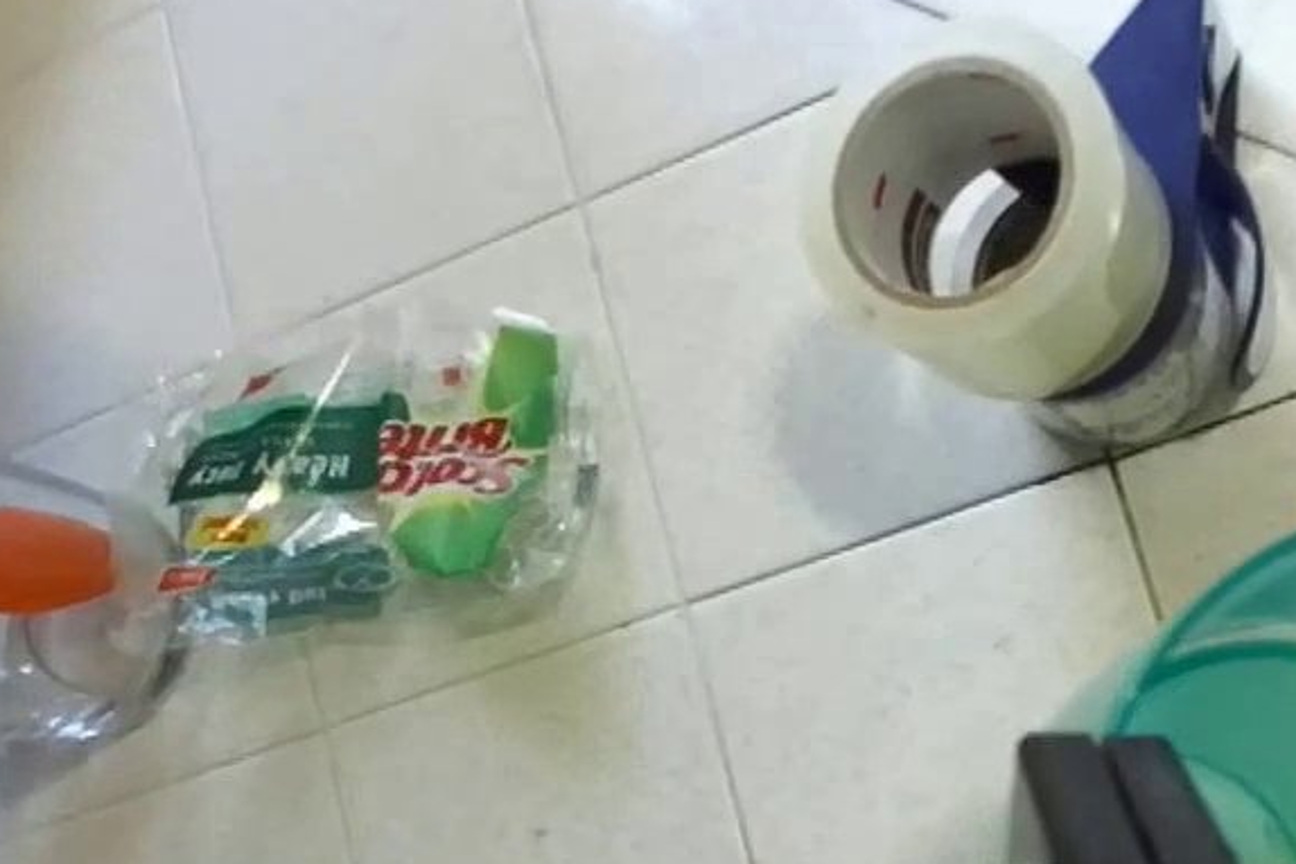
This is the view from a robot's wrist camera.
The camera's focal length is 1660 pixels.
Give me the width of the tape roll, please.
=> Approximately 55 millimeters.
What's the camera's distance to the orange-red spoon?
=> Approximately 412 millimeters.
